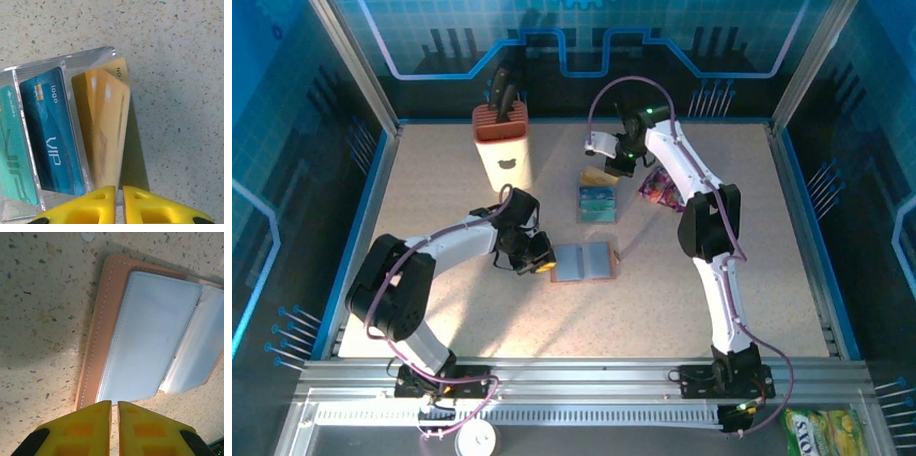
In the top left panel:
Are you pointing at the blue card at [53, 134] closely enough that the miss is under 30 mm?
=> No
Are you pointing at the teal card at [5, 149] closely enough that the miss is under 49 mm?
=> No
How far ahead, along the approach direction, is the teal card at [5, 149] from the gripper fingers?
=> 62 mm
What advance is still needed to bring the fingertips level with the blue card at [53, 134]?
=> 56 mm
